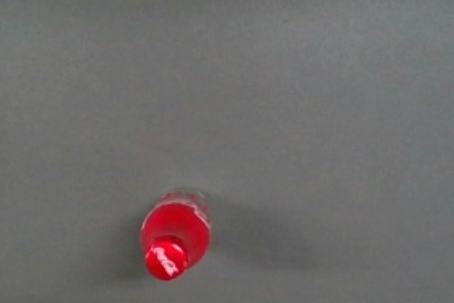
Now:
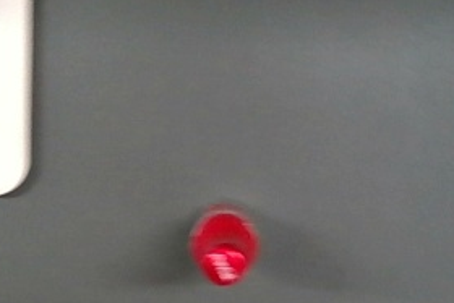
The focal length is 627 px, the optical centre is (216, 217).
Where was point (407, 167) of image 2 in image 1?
[365, 136]
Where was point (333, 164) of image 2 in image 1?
[288, 140]
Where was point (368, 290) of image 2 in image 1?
[338, 266]
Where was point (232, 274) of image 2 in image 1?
[173, 268]
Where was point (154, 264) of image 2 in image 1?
[116, 261]
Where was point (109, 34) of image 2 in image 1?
[42, 29]
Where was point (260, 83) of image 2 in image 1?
[203, 64]
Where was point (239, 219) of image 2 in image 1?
[189, 207]
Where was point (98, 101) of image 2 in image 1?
[39, 99]
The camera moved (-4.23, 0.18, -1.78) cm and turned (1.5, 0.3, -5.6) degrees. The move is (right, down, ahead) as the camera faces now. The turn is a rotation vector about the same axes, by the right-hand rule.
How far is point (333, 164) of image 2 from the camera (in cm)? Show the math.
In image 1: (288, 140)
Lens distortion: small
Corrected for the turn = (288, 140) rotated by (-1.5, -0.3, 5.6) degrees = (291, 164)
Disparity in x = 291 - 333 = -42 px
Pixels from centre = 291 - 216 = 75 px
Depth = (focal length * move right - pixels from centre * move ahead) / disparity = (627 * (-4.23) - 75 * (-1.78)) / (-42) = (-2652.21 - (-133.5)) / (-42) = -2518.71 / (-42) = 60.0 cm
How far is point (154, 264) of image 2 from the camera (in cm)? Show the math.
In image 1: (116, 261)
Lens distortion: small
Corrected for the turn = (116, 261) rotated by (-1.5, -0.3, 5.6) degrees = (108, 267)
Disparity in x = 108 - 154 = -46 px
Pixels from centre = 108 - 216 = -108 px
Depth = (focal length * move right - pixels from centre * move ahead) / disparity = (627 * (-4.23) - (-108) * (-1.78)) / (-46) = (-2652.21 - 192.24) / (-46) = -2844.45 / (-46) = 61.8 cm
